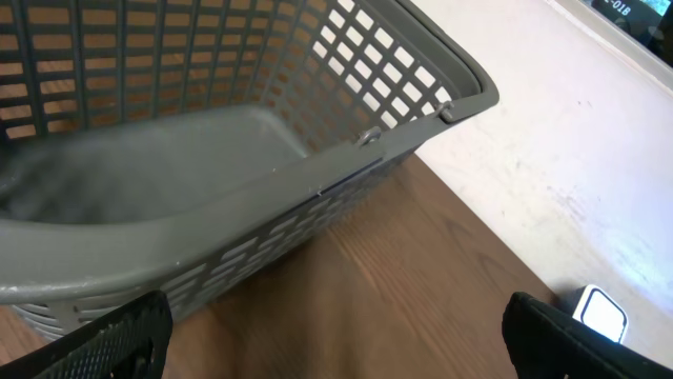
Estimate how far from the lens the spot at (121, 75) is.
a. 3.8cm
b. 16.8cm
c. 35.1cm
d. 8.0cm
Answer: c
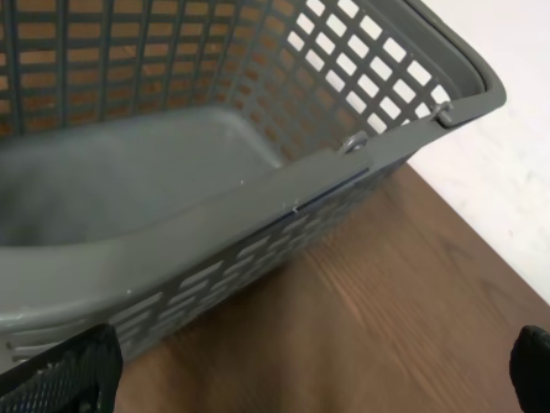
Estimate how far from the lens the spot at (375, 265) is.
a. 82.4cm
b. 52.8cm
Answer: b
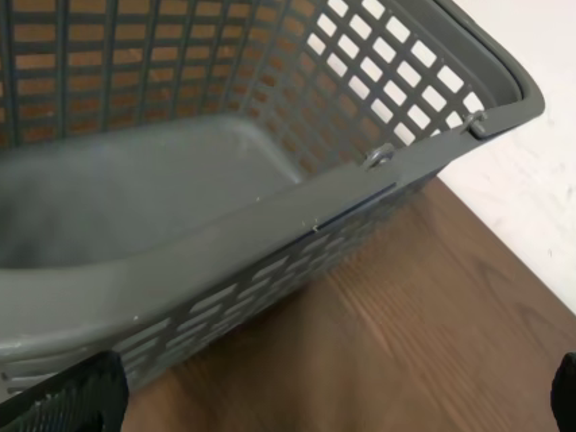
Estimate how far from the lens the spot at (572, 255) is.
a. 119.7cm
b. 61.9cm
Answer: b
